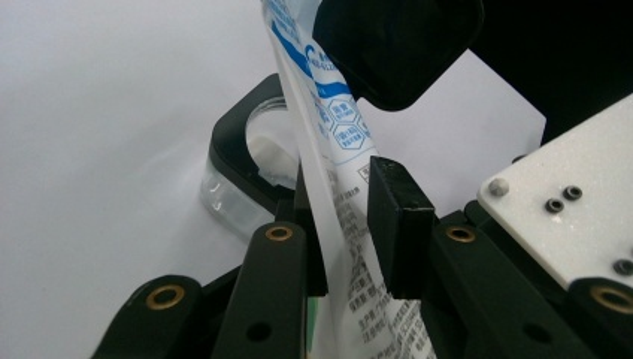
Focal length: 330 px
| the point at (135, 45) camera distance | 248 mm |
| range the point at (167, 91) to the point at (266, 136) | 81 mm |
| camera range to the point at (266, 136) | 247 mm |
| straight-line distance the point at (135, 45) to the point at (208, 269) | 181 mm |
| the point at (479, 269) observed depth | 61 mm |
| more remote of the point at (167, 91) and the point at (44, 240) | The point at (167, 91) |
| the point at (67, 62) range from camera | 223 mm |
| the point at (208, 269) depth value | 204 mm |
